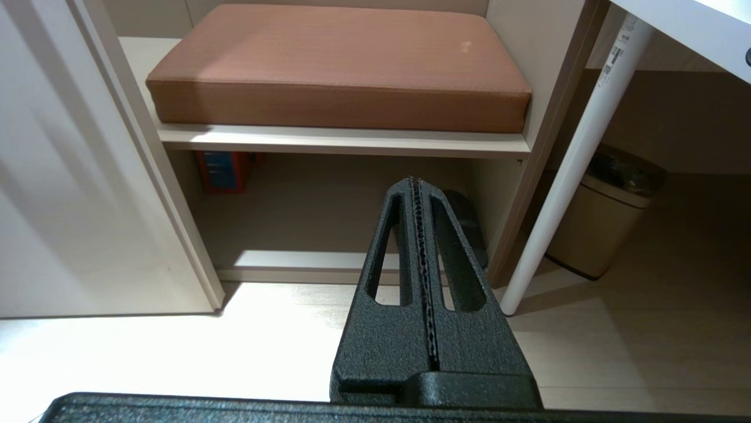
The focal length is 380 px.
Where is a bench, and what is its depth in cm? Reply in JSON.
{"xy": [340, 71], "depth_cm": 69.8}
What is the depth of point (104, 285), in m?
0.812
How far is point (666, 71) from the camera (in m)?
1.117
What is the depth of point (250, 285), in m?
0.977
